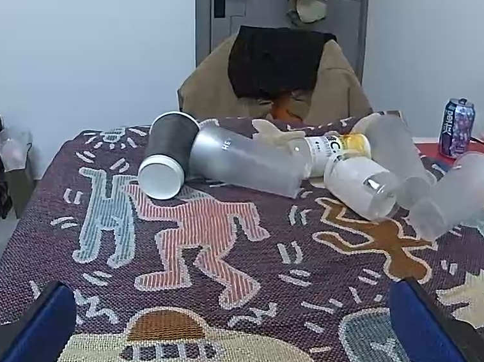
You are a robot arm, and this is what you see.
- What's the camera depth reading for the dark paper cup at (172, 134)?
[A] 11.3 in [B] 44.7 in [C] 5.7 in [D] 22.5 in
- D
- Before I do anything, I need to know how wide the dark paper cup at (172, 134) is.
[A] 2.5 in [B] 10.8 in [C] 5.2 in [D] 22.5 in
- A
- Please report the distance between the lens and the white lid at (162, 177).
[A] 13.4 in [B] 20.7 in [C] 32.0 in
- B
- Hey, how wide's the white lid at (162, 177)?
[A] 2.5 in [B] 1.2 in [C] 0.6 in [D] 4.9 in
- A
- Distance of the dark paper cup at (172, 134) relative to the white lid at (162, 177)?
[A] 5.0 in [B] 3.1 in [C] 1.9 in
- B
